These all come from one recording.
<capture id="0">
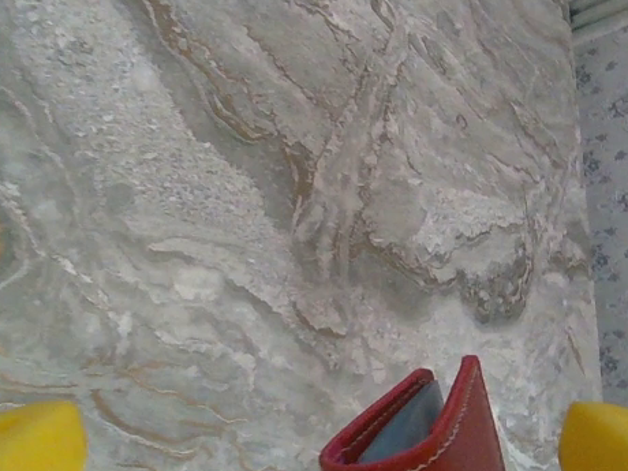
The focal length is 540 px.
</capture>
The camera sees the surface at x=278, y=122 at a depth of 28.2 cm.
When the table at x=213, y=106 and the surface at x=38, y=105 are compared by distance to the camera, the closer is the surface at x=38, y=105.
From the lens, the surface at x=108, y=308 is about 20.9 cm away.
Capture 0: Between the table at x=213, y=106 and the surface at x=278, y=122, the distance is 4.0 cm.
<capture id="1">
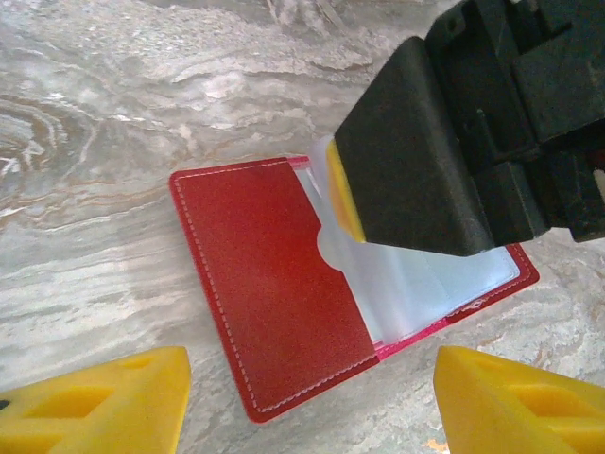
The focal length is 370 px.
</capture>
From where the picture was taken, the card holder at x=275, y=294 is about 15.8 cm away.
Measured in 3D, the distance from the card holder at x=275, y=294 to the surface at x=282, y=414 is 4.8 cm.
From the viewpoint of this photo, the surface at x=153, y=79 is 19.8 cm away.
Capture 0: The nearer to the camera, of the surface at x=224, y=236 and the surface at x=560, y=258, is the surface at x=224, y=236.
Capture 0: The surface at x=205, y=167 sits 24.8 cm from the camera.
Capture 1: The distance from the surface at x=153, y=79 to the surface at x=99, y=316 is 12.5 cm.
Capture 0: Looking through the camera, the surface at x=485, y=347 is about 38.6 cm away.
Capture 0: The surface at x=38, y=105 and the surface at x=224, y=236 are 9.4 cm apart.
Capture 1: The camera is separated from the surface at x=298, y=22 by 23.3 cm.
